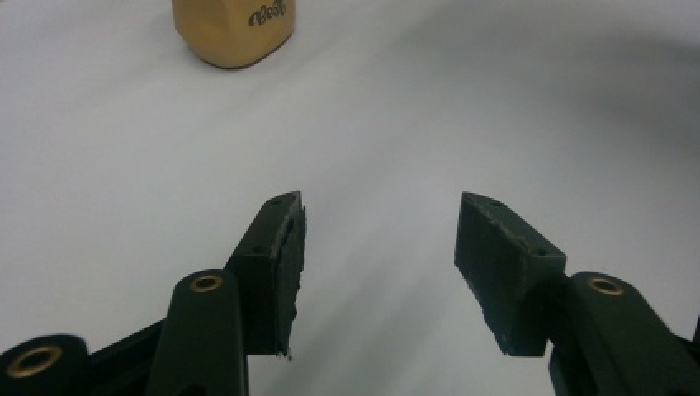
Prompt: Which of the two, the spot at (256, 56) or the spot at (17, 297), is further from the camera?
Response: The spot at (256, 56)

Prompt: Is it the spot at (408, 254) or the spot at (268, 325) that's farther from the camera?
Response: The spot at (408, 254)

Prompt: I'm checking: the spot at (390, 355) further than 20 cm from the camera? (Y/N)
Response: N

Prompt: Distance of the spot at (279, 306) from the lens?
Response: 7.7 cm

